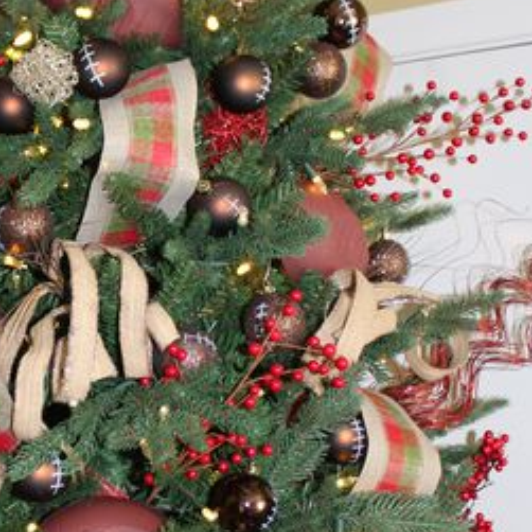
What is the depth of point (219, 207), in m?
1.051
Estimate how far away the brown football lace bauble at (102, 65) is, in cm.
103.4
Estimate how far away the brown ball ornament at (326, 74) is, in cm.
114.7
